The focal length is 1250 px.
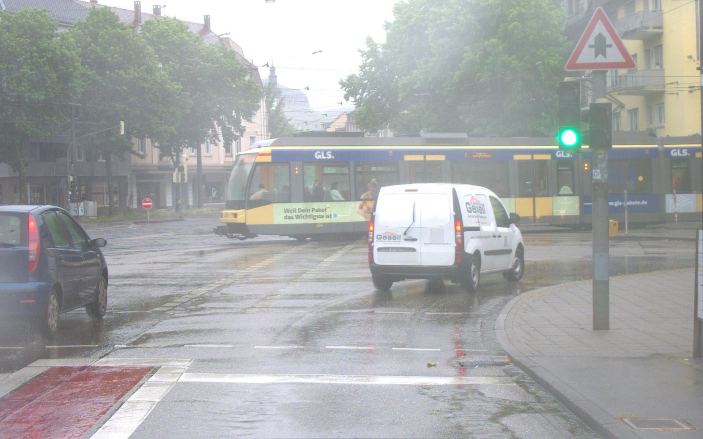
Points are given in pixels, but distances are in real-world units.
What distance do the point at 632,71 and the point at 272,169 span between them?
89.0 ft

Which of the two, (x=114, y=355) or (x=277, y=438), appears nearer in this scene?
(x=277, y=438)

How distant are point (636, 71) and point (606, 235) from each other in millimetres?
23110

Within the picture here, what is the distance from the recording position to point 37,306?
42.7 ft

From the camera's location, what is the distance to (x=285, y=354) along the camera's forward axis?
12604 mm

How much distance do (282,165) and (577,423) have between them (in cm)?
3293

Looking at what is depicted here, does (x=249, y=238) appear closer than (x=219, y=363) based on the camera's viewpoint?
No

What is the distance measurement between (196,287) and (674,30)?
37.7 feet

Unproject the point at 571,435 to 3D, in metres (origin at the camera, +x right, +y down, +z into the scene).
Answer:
(1.50, 1.47, 8.45)

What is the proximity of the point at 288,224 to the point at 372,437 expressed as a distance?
3086 cm

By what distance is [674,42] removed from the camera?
11739 mm

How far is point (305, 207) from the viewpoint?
3909 cm

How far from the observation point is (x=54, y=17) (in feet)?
261

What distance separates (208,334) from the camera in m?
14.0

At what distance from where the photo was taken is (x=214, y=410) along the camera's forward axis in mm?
9143

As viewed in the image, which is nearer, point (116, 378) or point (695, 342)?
point (116, 378)

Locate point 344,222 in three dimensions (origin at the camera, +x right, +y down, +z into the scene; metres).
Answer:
(-0.14, 0.23, 39.64)

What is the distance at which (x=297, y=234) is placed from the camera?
40.2 m

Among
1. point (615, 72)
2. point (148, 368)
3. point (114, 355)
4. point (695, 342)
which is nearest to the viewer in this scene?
point (148, 368)

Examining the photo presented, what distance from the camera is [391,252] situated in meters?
20.2

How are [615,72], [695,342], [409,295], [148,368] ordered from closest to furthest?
1. [148,368]
2. [695,342]
3. [615,72]
4. [409,295]

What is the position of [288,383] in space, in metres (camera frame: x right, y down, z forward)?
(-0.52, 1.42, 10.67)

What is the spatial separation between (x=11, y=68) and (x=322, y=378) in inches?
2713
